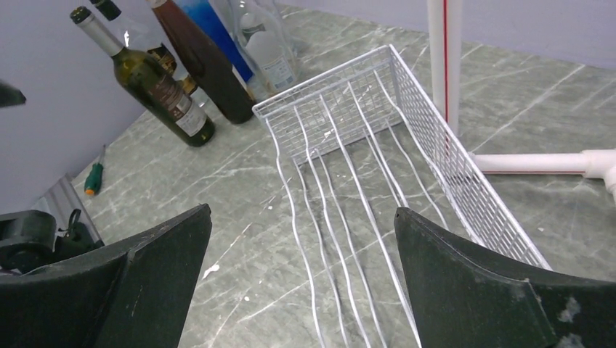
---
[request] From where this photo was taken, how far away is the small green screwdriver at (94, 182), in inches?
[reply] 27.6
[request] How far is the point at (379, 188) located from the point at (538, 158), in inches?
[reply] 8.0
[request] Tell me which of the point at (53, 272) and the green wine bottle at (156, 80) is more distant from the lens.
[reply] green wine bottle at (156, 80)
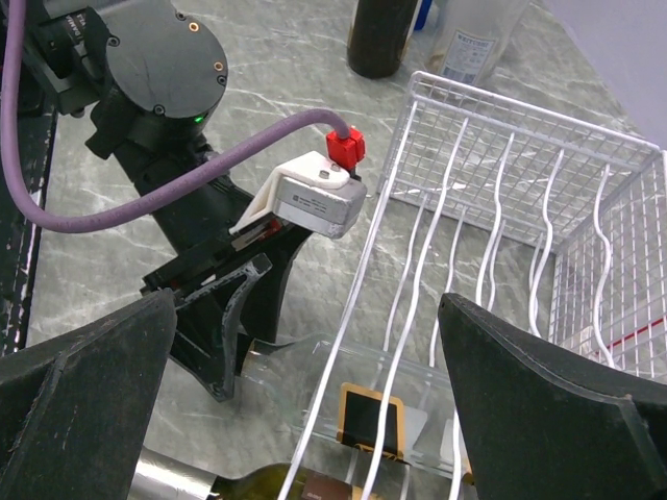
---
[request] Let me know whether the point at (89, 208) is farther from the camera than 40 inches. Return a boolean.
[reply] false
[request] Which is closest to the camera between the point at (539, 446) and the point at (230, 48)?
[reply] point at (539, 446)
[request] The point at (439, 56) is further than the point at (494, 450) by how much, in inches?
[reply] 17.6
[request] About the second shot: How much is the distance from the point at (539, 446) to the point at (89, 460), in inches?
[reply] 3.6
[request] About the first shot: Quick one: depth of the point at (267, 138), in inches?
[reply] 23.7
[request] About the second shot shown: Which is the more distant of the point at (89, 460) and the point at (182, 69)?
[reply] point at (182, 69)
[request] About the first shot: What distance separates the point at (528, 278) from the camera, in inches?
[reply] 2.4
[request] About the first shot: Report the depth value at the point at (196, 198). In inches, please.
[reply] 23.0
